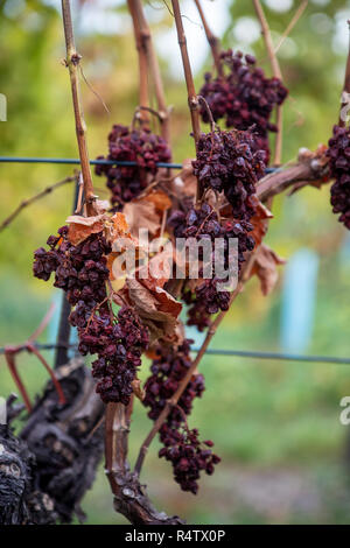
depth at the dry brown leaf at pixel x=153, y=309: 83.8 cm
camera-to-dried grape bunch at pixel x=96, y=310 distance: 81.5 cm
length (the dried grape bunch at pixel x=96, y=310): 15.8 cm
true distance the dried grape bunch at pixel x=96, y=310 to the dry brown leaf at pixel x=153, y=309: 5.4 cm
